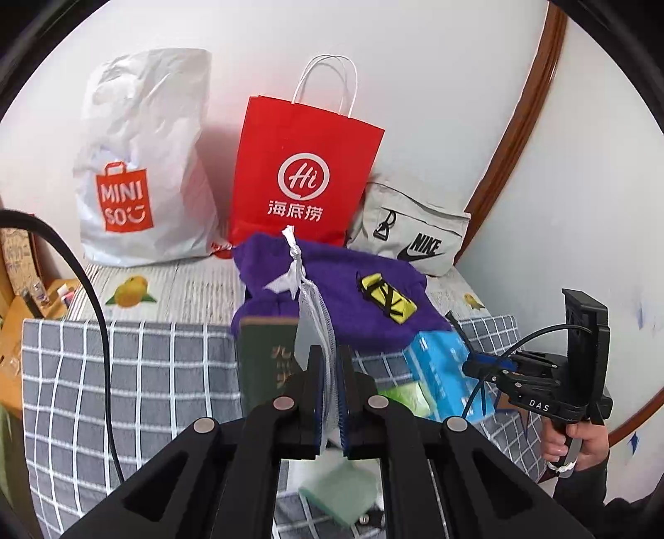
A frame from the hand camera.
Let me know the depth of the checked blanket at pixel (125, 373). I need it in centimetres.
It's roughly 21.5 centimetres from the lens.
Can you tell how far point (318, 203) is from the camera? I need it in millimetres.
Approximately 430 millimetres.
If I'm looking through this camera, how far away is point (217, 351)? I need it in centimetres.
28.2 centimetres or so.
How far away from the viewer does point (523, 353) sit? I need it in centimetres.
23.1 centimetres, roughly.
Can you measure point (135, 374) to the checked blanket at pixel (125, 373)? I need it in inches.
Looks like 0.6 inches.
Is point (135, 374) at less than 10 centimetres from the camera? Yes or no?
No.
